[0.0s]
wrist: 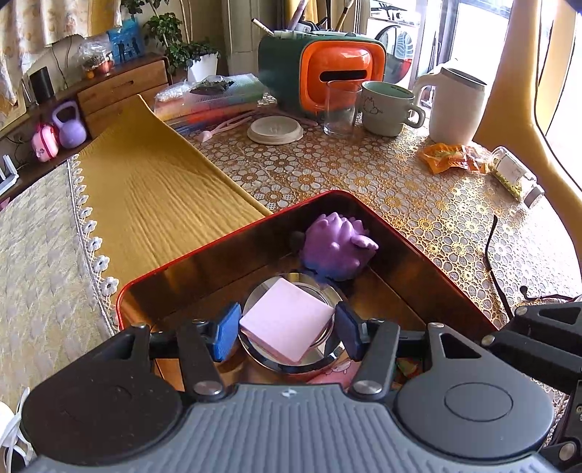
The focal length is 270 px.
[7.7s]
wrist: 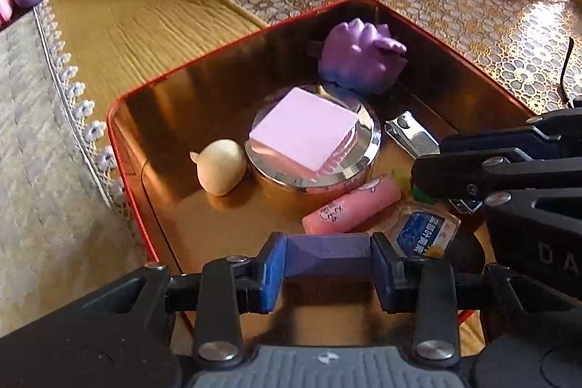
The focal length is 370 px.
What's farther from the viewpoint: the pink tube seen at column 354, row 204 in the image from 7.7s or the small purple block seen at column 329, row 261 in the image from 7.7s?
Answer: the pink tube
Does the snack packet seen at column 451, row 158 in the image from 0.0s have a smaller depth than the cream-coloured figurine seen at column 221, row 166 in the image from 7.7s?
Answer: no
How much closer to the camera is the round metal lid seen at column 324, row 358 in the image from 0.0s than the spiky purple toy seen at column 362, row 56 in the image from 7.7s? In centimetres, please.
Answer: 5.7 centimeters
